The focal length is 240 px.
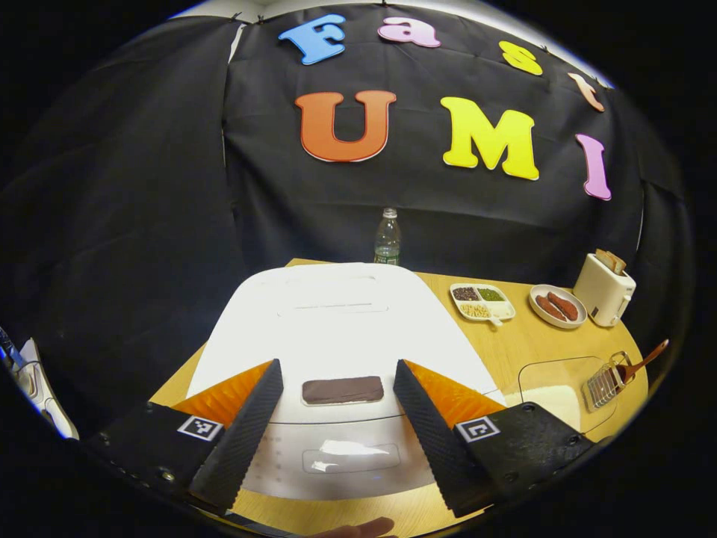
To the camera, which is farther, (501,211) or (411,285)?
(501,211)

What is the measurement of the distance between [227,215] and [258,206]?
0.120 meters

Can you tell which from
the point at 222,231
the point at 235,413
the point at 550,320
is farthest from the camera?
the point at 222,231

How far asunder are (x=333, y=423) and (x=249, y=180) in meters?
0.846

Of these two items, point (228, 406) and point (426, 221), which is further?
point (426, 221)

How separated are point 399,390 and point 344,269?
21.1cm

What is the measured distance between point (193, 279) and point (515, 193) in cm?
113.7

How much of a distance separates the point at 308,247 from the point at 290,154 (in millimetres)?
381

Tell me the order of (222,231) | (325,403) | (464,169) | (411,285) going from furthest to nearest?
(222,231)
(464,169)
(411,285)
(325,403)

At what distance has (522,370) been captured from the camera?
0.337m

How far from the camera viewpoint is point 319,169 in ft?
2.311

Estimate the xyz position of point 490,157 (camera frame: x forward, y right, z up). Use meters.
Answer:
(0.613, 0.435, 0.416)

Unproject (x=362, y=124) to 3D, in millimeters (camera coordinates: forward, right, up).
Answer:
(632, 18, 525)

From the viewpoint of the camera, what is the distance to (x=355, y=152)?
0.675 m

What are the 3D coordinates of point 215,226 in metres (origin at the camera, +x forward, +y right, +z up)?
(0.703, -0.490, 0.168)

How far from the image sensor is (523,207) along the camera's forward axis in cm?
64.9

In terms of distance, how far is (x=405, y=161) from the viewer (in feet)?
2.195

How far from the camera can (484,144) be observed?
1.961 feet

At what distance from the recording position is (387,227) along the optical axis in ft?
1.789

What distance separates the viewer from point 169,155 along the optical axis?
462 mm

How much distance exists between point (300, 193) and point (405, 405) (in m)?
0.764

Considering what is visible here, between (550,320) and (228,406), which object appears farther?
(550,320)

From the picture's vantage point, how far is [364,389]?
5.82 inches
